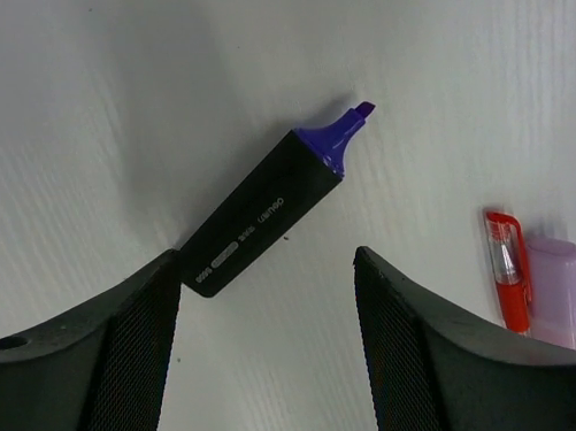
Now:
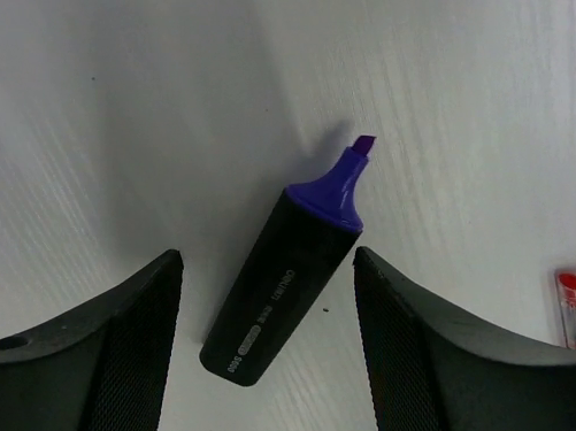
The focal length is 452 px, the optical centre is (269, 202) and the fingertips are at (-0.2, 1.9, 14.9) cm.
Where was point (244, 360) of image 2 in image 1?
[213, 272]
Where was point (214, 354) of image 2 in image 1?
[185, 265]
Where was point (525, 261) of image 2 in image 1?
[458, 199]
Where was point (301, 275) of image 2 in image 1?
[288, 204]
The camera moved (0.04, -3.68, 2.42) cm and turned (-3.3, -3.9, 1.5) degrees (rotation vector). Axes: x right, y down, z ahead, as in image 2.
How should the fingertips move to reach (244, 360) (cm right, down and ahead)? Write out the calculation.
Match in image 1: (213, 272)
Lens distortion: small
Corrected for the turn = (213, 272) rotated by (3.3, 3.9, -1.5) degrees = (246, 246)
Disparity in y = 246 - 360 = -114 px
Pixels from centre = 246 - 202 = 44 px
Depth = (focal length * move down - pixels from centre * move ahead) / disparity = (452 * (-3.68) - 44 * 2.42) / (-114) = (-1663.36 - 106.48) / (-114) = -1769.84 / (-114) = 15.5 cm
Right of the camera = (x - centre x) * depth / focal length = (244 - 269) * 15.5 / 452 = -0.9 cm
Down from the camera = (y - centre y) * depth / focal length = (360 - 202) * 15.5 / 452 = 5.4 cm
From the fingertips = (right, down, depth) - fingertips = (-0.9, 5.4, 15.5) - (-0.2, 1.9, 14.9) = (-0.7, 3.5, 0.6) cm
Between the fingers? no
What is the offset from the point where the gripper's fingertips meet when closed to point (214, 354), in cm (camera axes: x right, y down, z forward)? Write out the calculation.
Match in image 1: (185, 265)
Lens distortion: small
Corrected for the turn = (185, 265) rotated by (3.3, 3.9, -1.5) degrees = (218, 240)
Disparity in y = 240 - 354 = -114 px
Pixels from centre = 240 - 202 = 38 px
Depth = (focal length * move down - pixels from centre * move ahead) / disparity = (452 * (-3.68) - 38 * 2.42) / (-114) = (-1663.36 - 91.96) / (-114) = -1755.32 / (-114) = 15.4 cm
Right of the camera = (x - centre x) * depth / focal length = (214 - 269) * 15.4 / 452 = -1.9 cm
Down from the camera = (y - centre y) * depth / focal length = (354 - 202) * 15.4 / 452 = 5.2 cm
From the fingertips = (right, down, depth) - fingertips = (-1.9, 5.2, 15.4) - (-0.2, 1.9, 14.9) = (-1.7, 3.3, 0.5) cm
Between the fingers? no
